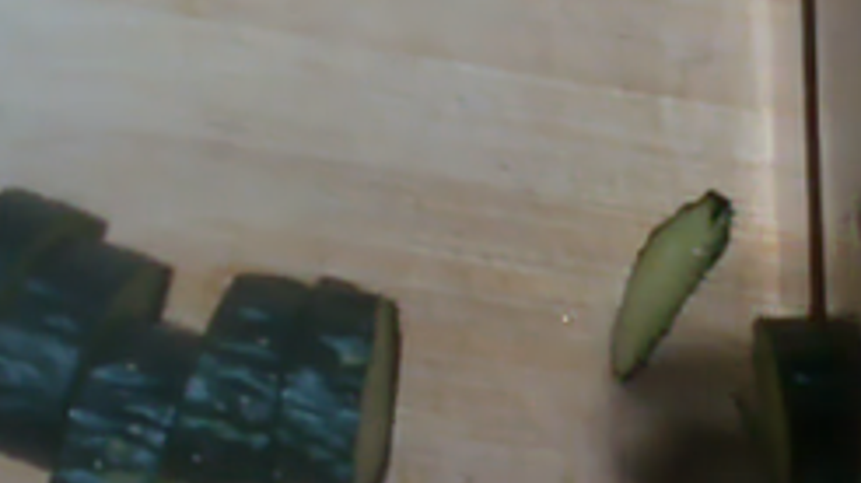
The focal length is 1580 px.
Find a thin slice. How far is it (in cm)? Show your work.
Position in the image: (684, 246)
Endpoints: (609, 354), (720, 196)
Apparent span = √((720 − 609)² + (354 − 196)²) = 193 px
Real span ≈ 3.4 cm
Depth = focal length × real span / apparent span = 1580 × 3.4 / 193 = 27.8 cm
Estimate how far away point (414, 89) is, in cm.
26.9
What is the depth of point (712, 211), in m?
0.259
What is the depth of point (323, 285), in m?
0.258
